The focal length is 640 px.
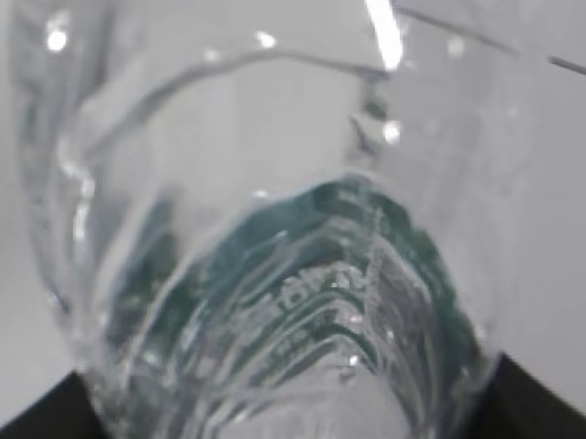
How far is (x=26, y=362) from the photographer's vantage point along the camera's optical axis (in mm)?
341

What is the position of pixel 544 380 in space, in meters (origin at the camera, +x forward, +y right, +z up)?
(0.339, 0.131, -0.084)

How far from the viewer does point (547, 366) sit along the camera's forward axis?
34.1cm

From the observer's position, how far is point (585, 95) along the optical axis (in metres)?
0.401

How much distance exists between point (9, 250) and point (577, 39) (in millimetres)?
355

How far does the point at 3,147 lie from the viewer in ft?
0.901

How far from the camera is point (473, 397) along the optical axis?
0.292 feet

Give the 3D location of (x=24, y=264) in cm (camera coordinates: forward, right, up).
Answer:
(31.2, -12.9, -2.1)

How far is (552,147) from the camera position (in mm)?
393

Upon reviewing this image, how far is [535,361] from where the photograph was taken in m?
0.344

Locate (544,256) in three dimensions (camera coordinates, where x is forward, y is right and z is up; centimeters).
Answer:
(36.4, 14.2, -2.1)

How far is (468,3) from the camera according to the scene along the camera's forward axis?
1.206ft

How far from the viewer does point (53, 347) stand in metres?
0.352
